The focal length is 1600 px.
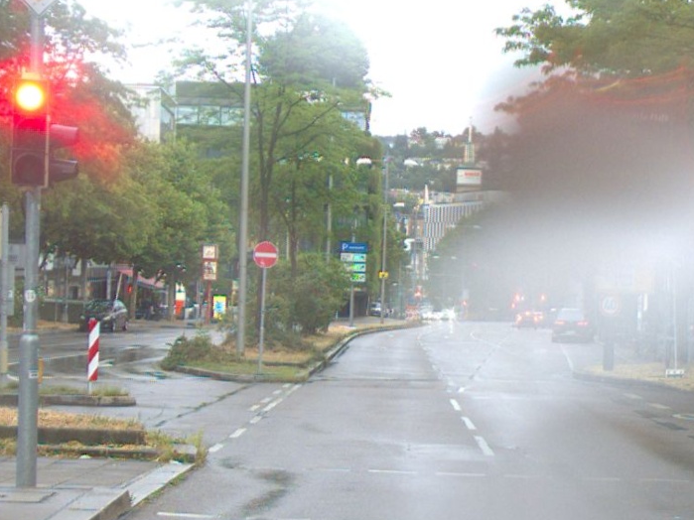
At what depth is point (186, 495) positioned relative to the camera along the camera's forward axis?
13596mm

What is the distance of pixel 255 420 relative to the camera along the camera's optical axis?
2370 centimetres

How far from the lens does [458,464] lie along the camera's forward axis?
55.7ft

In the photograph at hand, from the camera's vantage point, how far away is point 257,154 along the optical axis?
53.1 meters

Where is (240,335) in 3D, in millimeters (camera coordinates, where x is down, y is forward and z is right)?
(2023, 44657, -2942)

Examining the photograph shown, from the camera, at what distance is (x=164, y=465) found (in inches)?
625

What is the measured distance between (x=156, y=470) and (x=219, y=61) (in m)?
33.0

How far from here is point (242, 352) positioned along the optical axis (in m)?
44.8

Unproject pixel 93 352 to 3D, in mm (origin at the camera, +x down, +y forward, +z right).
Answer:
(1516, 27739, -4338)

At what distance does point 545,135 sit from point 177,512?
30.4 m

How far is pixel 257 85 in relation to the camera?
161ft

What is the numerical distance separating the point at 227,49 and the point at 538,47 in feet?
30.3

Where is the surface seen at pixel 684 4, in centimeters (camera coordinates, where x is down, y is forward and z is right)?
(-522, 3428, 725)

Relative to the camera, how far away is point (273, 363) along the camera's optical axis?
42146mm

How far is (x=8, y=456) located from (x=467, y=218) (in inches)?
1051

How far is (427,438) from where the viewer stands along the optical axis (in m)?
20.5
